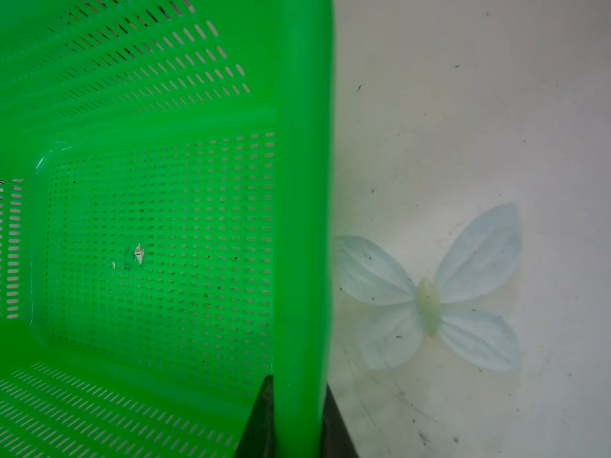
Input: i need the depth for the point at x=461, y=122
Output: 157 millimetres
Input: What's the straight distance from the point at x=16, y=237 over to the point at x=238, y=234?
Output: 229 millimetres
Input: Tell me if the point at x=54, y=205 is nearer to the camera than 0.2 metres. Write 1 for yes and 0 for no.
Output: 0
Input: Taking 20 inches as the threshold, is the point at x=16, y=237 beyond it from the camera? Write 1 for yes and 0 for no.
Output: 0
